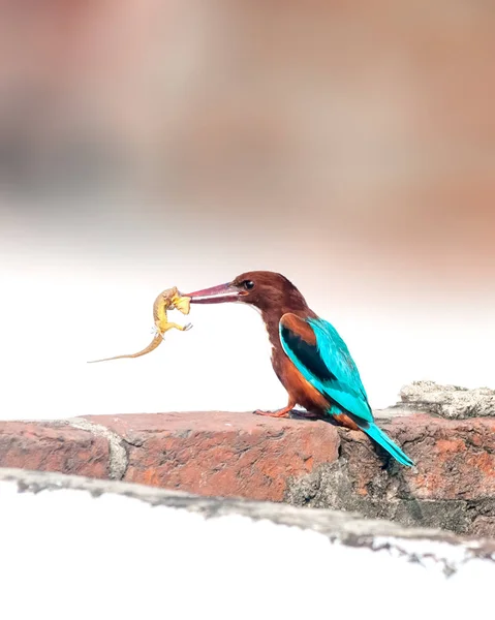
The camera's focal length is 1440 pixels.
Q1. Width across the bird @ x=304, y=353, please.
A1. Around 10.2 cm

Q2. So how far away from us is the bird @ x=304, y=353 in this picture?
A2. Around 127.8 cm

